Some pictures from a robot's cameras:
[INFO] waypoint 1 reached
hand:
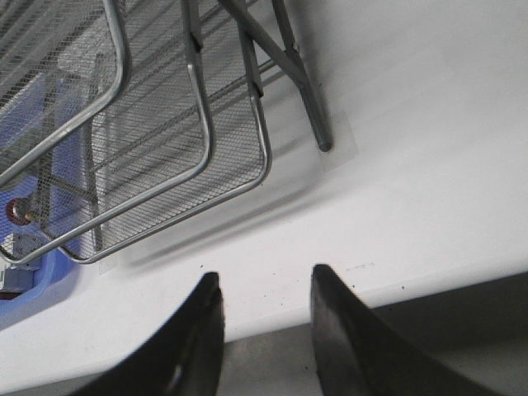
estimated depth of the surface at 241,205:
34.5 cm
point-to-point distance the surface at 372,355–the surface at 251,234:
26.2 cm
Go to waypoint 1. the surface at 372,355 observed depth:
6.9 cm
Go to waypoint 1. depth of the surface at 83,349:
42.2 cm
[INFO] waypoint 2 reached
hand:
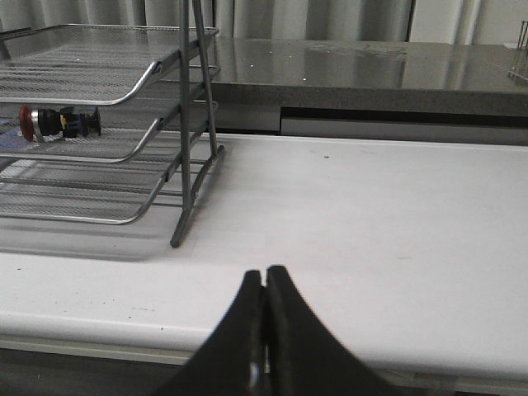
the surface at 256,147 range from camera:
69.2 cm
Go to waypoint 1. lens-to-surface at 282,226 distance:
31.5 cm
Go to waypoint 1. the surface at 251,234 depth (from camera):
33.0 cm
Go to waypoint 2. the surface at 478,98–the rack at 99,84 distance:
58.1 cm
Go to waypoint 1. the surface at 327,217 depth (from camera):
29.4 cm
